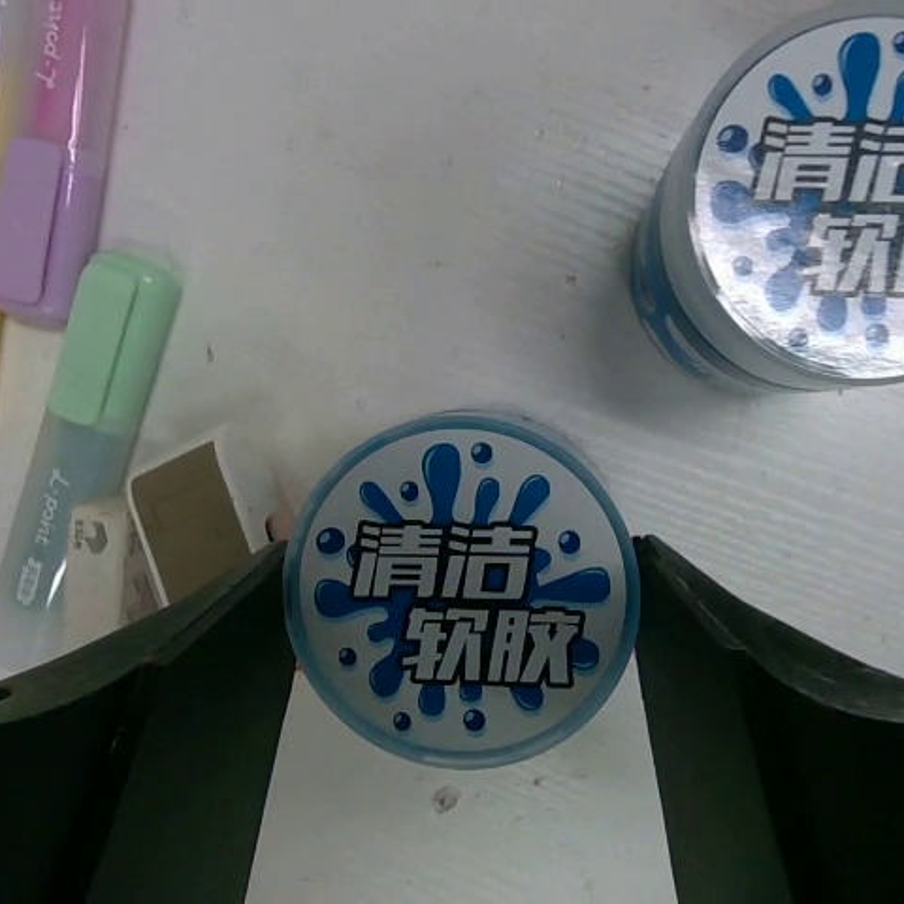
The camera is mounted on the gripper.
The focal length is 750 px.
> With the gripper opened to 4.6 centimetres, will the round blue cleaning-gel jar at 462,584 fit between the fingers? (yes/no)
No
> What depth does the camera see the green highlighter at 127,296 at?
18.8 centimetres
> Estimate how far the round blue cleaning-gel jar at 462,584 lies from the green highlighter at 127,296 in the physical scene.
12.2 centimetres
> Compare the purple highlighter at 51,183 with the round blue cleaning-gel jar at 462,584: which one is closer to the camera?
The round blue cleaning-gel jar
